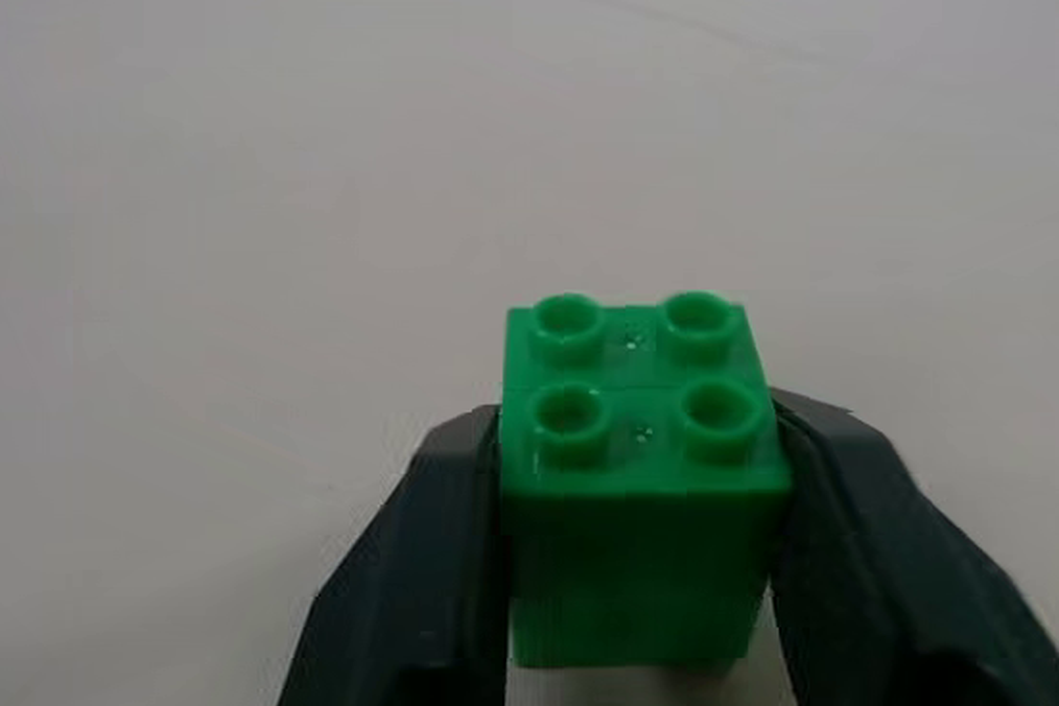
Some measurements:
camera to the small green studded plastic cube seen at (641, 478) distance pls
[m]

About 0.076 m.

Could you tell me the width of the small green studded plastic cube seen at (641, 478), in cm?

roughly 2.9 cm

